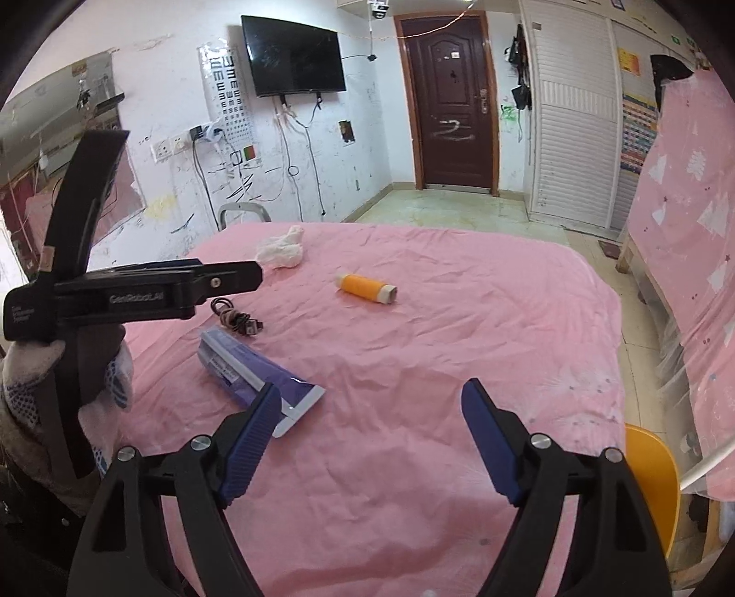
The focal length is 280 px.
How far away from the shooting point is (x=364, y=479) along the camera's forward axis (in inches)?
4.98

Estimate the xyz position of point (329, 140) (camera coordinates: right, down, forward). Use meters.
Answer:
(-0.287, -1.265, 1.775)

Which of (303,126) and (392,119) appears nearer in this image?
(303,126)

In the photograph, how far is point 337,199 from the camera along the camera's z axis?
2054 millimetres

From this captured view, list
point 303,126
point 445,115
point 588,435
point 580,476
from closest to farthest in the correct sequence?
point 580,476 → point 588,435 → point 303,126 → point 445,115

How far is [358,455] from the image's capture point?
0.138 metres

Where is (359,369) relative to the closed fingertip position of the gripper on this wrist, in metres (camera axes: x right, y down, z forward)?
(-0.007, 0.000, 0.052)

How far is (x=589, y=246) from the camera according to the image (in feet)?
5.388

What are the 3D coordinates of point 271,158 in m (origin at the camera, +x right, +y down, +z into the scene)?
(-0.549, -0.873, 1.346)

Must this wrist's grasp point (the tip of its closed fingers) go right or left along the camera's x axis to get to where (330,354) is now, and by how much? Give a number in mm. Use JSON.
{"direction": "left", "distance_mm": 28}

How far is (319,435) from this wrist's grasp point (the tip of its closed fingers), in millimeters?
51

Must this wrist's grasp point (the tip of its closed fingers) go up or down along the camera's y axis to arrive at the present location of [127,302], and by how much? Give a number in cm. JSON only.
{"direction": "up", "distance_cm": 4.1}

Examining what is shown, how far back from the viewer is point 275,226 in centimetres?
42.2

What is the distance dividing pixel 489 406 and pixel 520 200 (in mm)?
3021

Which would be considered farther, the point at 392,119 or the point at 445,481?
the point at 392,119

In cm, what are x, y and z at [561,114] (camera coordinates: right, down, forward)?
(143.9, -148.7, 132.2)

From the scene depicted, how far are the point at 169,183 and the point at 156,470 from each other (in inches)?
49.48

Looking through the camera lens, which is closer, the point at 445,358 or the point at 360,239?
the point at 445,358

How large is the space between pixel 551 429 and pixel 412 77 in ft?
10.216

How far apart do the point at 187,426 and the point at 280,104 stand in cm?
175.3

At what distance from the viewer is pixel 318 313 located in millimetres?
241

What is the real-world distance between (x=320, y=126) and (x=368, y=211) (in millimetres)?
1000

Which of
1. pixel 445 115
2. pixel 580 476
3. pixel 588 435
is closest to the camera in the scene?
pixel 580 476

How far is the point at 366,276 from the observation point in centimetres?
27.7

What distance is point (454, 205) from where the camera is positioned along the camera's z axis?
2.399m

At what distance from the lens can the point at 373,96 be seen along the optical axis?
7.162 ft

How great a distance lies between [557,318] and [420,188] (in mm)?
3004
